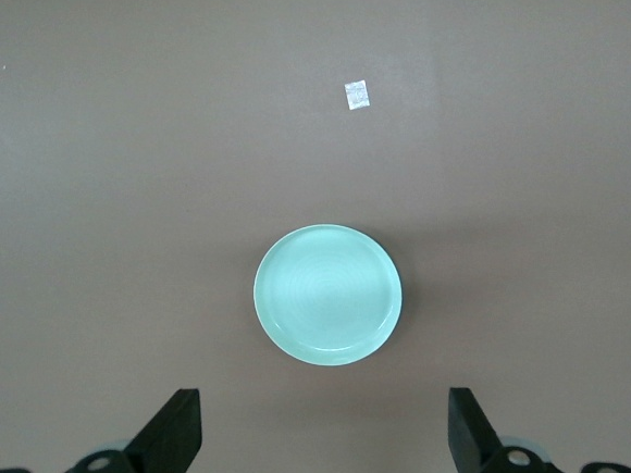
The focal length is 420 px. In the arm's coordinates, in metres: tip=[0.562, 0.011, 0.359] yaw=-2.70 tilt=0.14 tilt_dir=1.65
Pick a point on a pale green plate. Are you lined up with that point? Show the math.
Pale green plate: at (328, 287)
Where the gripper would land: (357, 223)
Gap right in the image ≈ -0.040 m
Gap up in the image ≈ -0.082 m
Image right, in the arm's axes = (cos(yaw), sin(yaw)) = (cos(-2.70), sin(-2.70)) = (-0.904, -0.427)
Image up, in the arm's axes = (-sin(yaw), cos(yaw)) = (0.427, -0.904)
Move = gap right × image right + gap up × image up = -0.040 × (-0.904, -0.427) + (-0.082) × (0.427, -0.904) = (0.001, 0.091) m
Goal = tip + move = (0.562, 0.011) + (0.001, 0.091) = (0.563, 0.102) m
Length of the move = √(0.001² + 0.091²) = 0.091 m
Lined up (within 0.02 m)? 0.091 ≥ 0.02, so no
